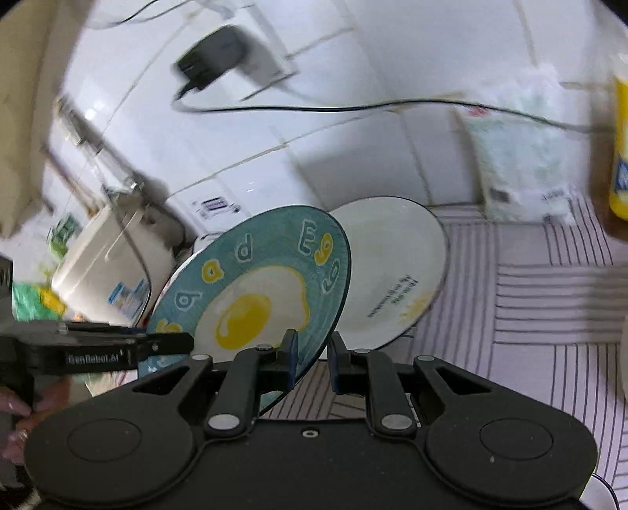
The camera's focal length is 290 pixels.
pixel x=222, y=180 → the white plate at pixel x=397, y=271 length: 0.315 m.
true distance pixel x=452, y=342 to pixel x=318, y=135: 0.263 m.
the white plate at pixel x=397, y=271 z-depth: 0.281 m.
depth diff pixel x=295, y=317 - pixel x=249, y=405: 0.116 m.
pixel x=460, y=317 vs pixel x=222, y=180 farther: Pixel x=222, y=180.
